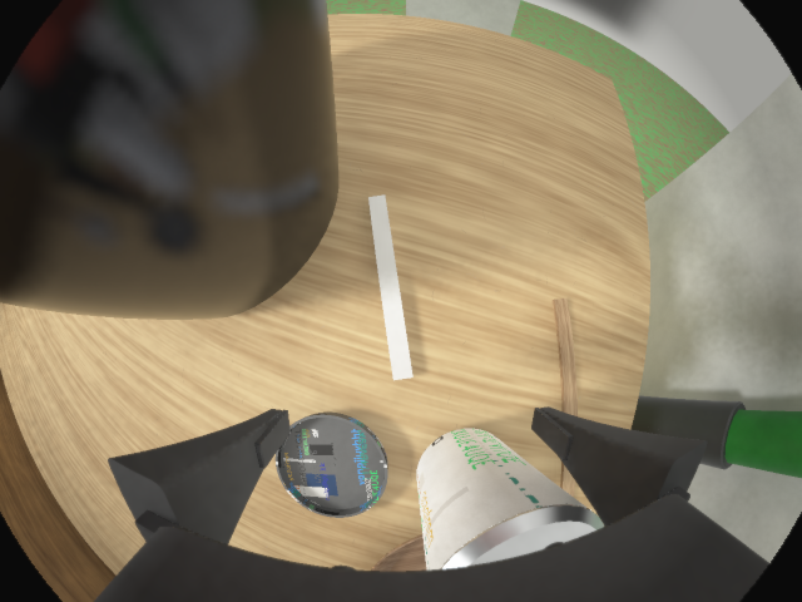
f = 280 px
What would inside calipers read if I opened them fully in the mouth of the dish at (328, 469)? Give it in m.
0.07
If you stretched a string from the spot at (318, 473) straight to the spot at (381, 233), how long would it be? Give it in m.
0.18
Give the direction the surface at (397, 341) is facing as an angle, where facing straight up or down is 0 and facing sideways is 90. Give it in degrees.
0
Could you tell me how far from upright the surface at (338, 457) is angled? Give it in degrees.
90
